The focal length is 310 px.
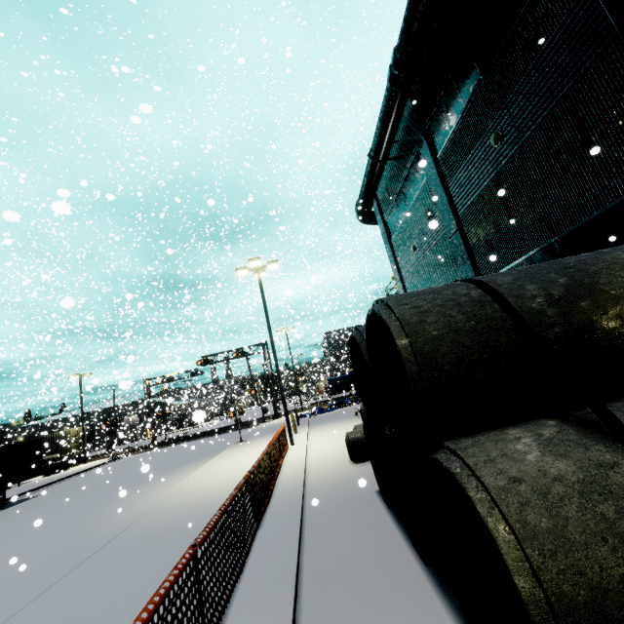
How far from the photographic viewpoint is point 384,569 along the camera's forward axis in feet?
14.8

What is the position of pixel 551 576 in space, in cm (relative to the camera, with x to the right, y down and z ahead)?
(151, 167, 196)

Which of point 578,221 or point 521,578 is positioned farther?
point 578,221

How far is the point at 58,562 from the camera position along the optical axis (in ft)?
26.6

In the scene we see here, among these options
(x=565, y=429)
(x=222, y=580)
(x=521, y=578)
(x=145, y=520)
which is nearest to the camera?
(x=521, y=578)

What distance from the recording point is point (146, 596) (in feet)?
16.4

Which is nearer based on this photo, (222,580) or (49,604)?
(222,580)

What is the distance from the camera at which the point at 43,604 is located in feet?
18.2

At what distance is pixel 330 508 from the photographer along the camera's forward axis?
7207 mm

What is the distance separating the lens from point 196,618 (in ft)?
11.5

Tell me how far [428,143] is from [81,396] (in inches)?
1666

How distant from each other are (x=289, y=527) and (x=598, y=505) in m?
5.68

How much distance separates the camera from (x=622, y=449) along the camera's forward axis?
2455 mm

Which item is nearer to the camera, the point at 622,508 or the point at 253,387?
the point at 622,508

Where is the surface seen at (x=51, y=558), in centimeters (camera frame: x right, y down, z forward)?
(-713, 673, 853)

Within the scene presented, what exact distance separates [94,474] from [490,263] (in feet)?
104

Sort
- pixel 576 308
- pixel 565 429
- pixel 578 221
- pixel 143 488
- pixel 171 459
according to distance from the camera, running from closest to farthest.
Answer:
pixel 565 429, pixel 576 308, pixel 578 221, pixel 143 488, pixel 171 459

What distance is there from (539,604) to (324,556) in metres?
4.19

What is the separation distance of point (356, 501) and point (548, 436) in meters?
5.69

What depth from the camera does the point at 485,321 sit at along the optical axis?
342 centimetres

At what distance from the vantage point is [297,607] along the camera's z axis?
4.15 m

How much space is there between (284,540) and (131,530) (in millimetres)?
5303

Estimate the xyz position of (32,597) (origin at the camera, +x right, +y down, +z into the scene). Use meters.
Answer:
(-5.20, 5.31, 5.81)
